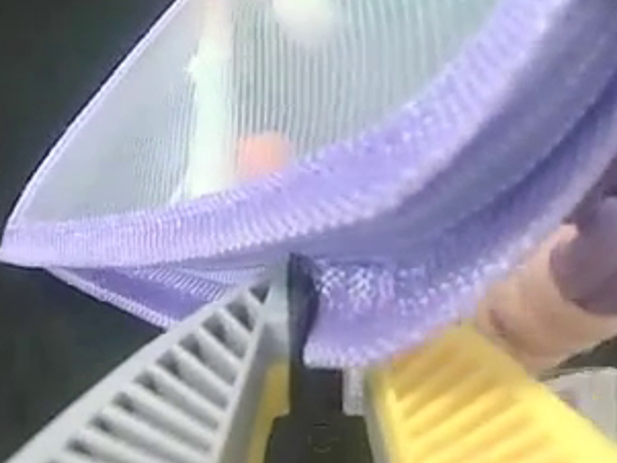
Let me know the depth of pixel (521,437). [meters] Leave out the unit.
0.099
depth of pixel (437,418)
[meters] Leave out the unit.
0.106
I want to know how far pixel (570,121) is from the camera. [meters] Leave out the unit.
0.112
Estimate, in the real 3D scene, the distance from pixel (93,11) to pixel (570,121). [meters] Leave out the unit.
0.218
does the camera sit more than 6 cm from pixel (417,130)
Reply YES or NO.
YES
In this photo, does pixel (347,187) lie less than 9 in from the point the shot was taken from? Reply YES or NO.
YES
